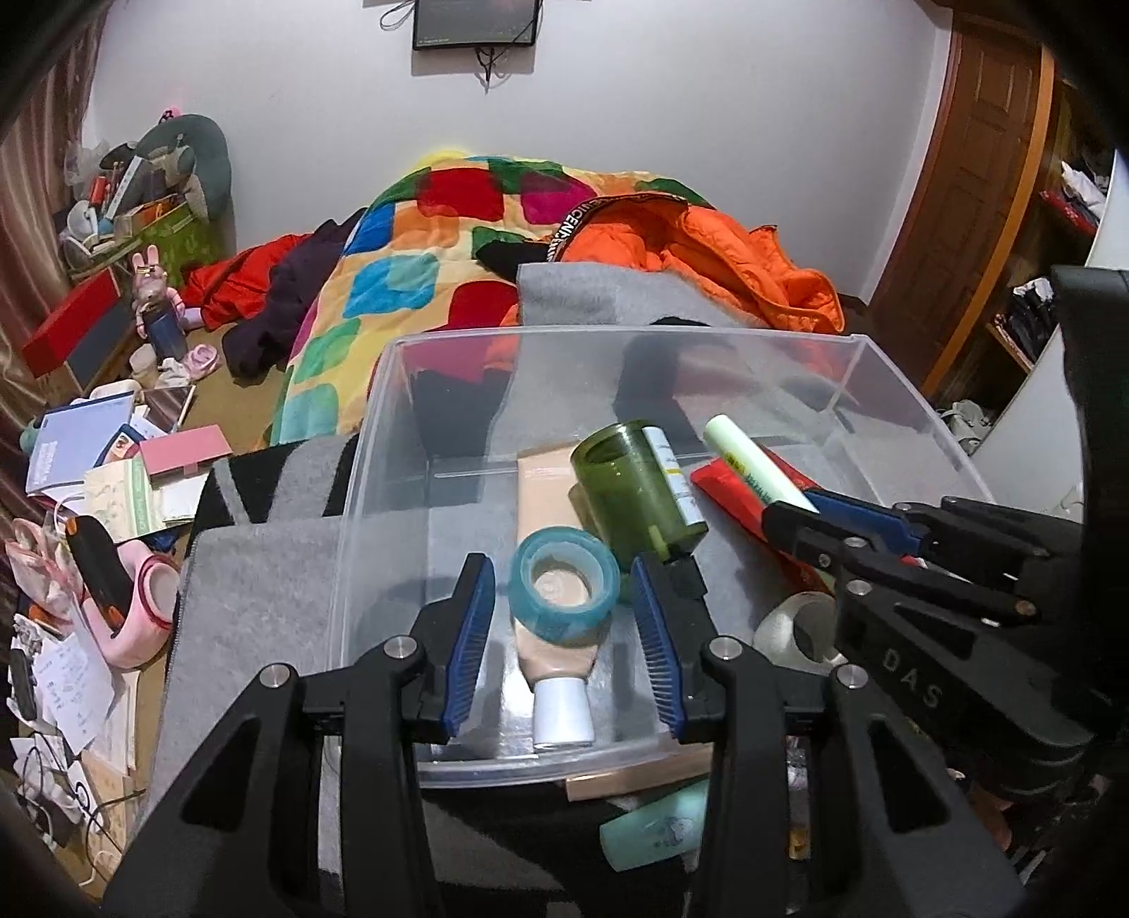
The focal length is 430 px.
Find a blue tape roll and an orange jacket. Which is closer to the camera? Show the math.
Blue tape roll: pixel (558, 546), depth ≈ 15.0 cm
Orange jacket: pixel (734, 265), depth ≈ 40.4 cm
Depths: 15.0 < 40.4
Answer: blue tape roll
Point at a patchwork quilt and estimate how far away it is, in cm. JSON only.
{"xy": [406, 275], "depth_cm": 53.0}
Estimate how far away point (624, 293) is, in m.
0.322
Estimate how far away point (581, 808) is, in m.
0.112
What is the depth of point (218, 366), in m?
0.658
